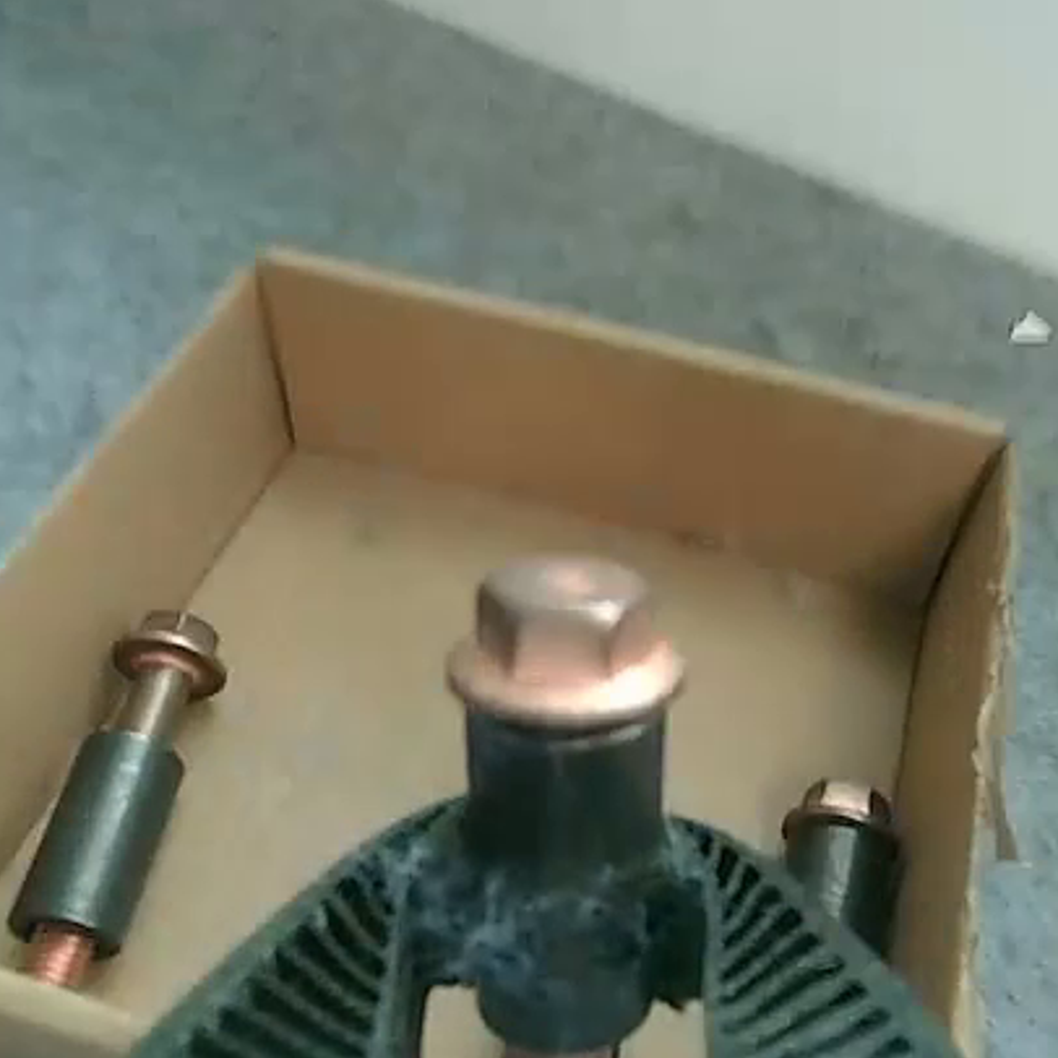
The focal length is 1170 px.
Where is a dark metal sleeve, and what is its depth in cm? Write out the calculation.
Location: (87, 871)
Edge pixels: (67, 925), (138, 737)
Size in pixels = sqrt((138 - 67)^2 + (925 - 737)^2) = 201 px
True size ≈ 3.3 cm
Distance = focal length * true size / size in pixels = 1170 * 3.3 / 201 = 19.2 cm
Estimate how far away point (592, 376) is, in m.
0.23
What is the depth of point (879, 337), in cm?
32.3
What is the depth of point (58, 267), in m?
0.32
